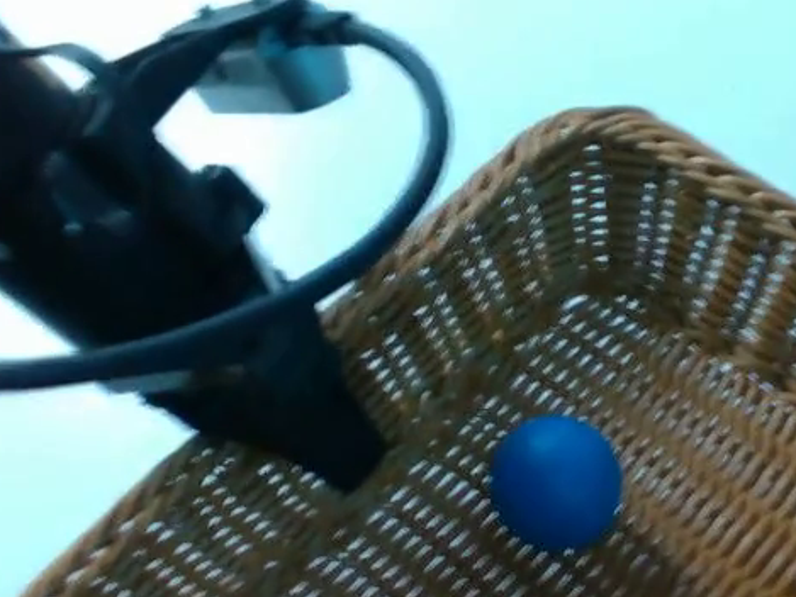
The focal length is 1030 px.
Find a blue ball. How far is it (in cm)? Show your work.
Position in the image: (555, 489)
Endpoints: (556, 416), (556, 550)
Size in the image = 550 - 416 = 134 px
Real size ≈ 4.8 cm
Depth = focal length · real size / size in the image = 1030 · 4.8 / 134 = 36.9 cm
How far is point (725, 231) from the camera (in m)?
0.382
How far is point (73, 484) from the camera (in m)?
0.482
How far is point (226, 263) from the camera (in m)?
0.284
